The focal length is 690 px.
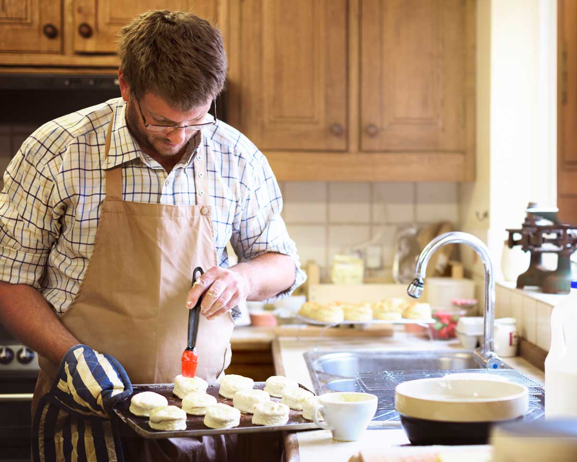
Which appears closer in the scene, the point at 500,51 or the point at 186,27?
the point at 186,27

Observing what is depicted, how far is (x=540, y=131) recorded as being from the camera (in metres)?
2.40

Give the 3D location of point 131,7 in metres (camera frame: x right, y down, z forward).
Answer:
(-0.54, -0.77, 2.37)

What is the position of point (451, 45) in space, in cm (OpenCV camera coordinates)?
(59, -66, 247)

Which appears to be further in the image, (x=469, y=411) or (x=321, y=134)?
(x=321, y=134)

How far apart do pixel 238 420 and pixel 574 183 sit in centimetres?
116

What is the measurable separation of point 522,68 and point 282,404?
5.60 ft

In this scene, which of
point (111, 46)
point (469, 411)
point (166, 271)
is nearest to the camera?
point (469, 411)

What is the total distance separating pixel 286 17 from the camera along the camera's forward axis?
95.7 inches

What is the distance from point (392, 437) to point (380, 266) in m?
1.64

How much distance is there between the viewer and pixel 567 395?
106 centimetres

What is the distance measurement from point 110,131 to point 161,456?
0.65 metres

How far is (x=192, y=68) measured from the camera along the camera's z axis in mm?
1239

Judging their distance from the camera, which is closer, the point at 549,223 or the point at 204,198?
the point at 204,198

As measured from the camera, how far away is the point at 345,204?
2.78 m

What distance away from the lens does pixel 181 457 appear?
4.09 feet

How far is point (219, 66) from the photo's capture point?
1272mm

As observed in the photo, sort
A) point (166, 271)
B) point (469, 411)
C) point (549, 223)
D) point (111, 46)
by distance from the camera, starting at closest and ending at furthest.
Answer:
point (469, 411), point (166, 271), point (549, 223), point (111, 46)

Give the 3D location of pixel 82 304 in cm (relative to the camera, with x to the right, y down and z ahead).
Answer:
(-41, 15, 138)

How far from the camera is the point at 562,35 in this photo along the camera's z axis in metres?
1.93

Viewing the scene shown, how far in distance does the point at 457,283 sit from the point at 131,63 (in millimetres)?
1558

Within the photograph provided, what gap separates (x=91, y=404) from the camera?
1180mm

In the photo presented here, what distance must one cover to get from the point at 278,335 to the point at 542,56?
1.31 m
